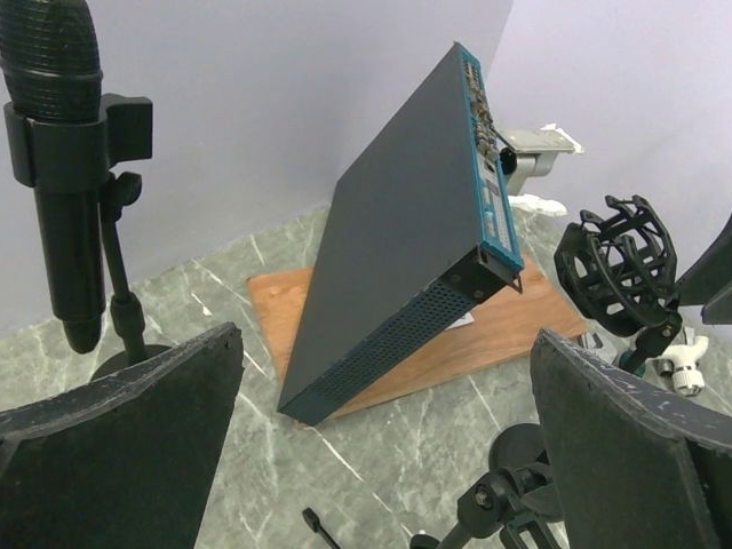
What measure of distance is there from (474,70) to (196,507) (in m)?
0.63

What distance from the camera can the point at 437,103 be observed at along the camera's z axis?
58.3 centimetres

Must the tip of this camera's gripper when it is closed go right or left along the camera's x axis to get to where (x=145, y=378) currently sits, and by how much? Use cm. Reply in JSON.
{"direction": "left", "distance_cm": 5.0}

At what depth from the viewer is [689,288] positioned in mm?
330

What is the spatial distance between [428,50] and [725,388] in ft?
2.21

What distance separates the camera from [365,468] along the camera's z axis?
514 mm

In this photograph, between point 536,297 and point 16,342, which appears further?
point 536,297

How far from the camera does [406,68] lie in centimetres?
75.4

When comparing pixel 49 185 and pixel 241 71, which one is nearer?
pixel 49 185

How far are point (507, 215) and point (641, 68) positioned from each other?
20.34 inches

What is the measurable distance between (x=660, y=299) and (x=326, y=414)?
0.32m

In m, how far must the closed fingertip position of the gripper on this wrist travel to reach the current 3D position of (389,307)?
0.26

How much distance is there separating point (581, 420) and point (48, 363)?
0.59 m

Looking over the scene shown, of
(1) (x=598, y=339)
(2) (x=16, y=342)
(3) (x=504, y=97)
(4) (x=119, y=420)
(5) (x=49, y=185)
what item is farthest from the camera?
(3) (x=504, y=97)

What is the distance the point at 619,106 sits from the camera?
30.13 inches

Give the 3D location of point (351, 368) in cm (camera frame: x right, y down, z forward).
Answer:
(-1.2, 8.4, 44.3)

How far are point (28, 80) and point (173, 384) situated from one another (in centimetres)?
23.6

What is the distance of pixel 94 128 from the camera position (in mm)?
292

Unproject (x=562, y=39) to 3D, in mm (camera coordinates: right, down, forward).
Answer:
(325, -389, 790)

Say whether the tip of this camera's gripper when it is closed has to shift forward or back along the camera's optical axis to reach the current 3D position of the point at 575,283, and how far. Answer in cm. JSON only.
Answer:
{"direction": "forward", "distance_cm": 18.4}

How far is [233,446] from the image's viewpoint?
1.675 feet

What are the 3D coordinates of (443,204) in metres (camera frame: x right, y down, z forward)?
(0.067, -0.060, 0.419)

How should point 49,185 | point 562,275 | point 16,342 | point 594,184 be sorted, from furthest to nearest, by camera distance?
point 594,184 → point 16,342 → point 562,275 → point 49,185

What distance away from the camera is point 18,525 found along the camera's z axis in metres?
0.07

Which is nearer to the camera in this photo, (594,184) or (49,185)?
(49,185)

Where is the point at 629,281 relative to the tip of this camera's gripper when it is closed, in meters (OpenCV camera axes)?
(0.175, -0.013, 0.176)

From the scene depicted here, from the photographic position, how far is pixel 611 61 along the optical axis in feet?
2.45
